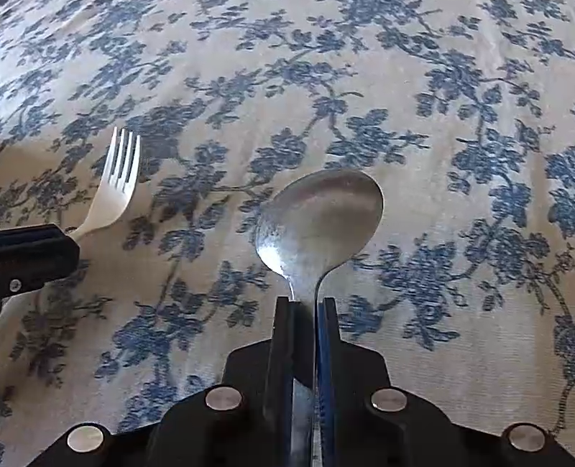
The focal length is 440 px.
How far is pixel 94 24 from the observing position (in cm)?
35.5

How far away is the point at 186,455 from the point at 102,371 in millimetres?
107

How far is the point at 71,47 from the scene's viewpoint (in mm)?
327

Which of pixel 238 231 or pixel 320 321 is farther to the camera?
pixel 238 231

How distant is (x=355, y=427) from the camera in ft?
0.252

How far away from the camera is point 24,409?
0.490 ft

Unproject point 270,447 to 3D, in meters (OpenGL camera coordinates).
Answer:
(-0.003, -0.039, -0.073)

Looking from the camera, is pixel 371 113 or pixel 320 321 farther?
pixel 371 113

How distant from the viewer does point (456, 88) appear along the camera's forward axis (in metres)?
0.223

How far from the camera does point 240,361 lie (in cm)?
9.9

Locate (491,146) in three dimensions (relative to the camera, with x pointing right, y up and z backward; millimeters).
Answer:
(98, 41, -194)

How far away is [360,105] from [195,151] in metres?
0.089

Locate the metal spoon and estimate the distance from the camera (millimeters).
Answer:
(322, 215), 146 millimeters

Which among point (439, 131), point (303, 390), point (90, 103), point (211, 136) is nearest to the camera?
point (303, 390)

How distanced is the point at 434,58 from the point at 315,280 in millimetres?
180

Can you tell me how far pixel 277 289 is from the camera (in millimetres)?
169

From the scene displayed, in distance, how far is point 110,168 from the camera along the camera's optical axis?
209 mm

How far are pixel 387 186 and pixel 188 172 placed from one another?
9.5cm
